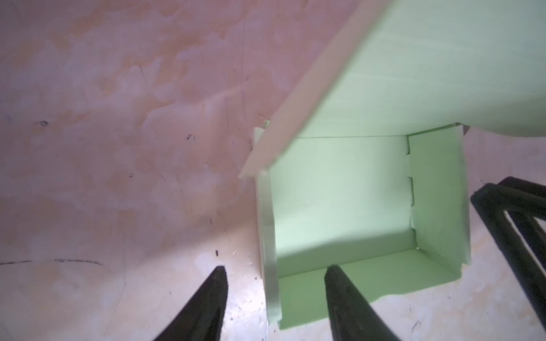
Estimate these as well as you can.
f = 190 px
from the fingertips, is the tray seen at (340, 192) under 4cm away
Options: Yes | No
No
